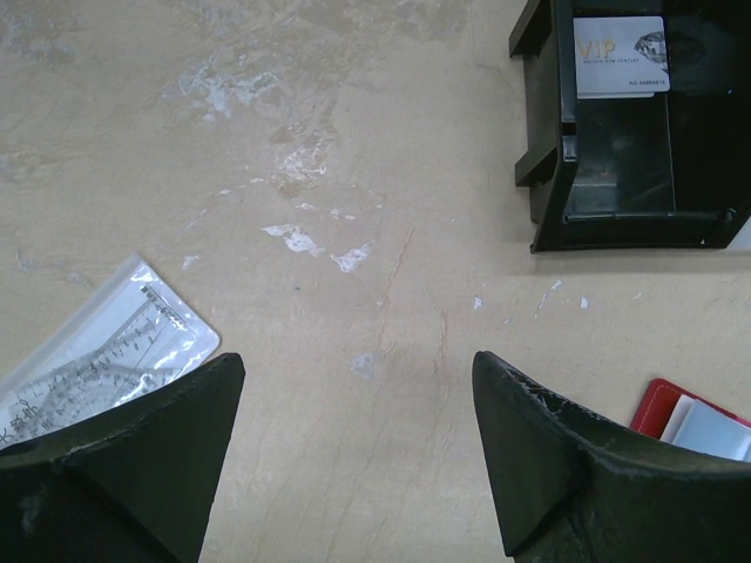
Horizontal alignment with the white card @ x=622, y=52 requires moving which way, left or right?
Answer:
right
